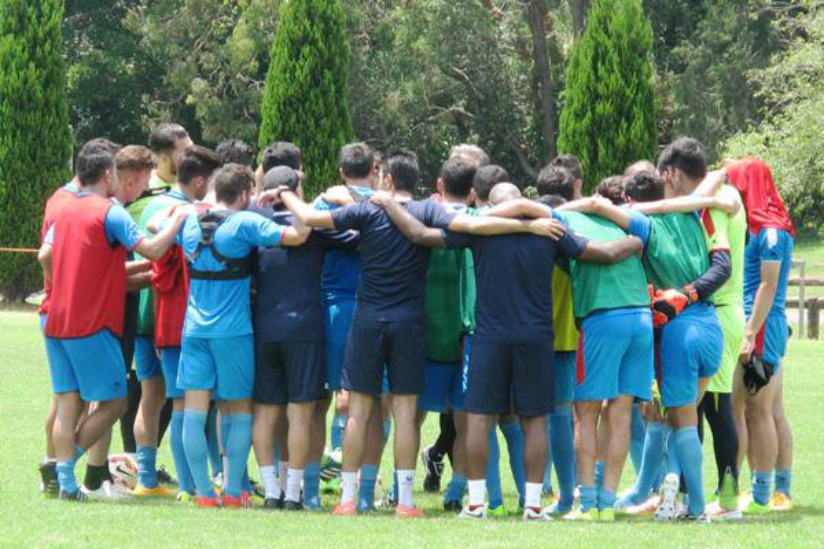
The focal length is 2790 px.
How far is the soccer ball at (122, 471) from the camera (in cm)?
2001.6
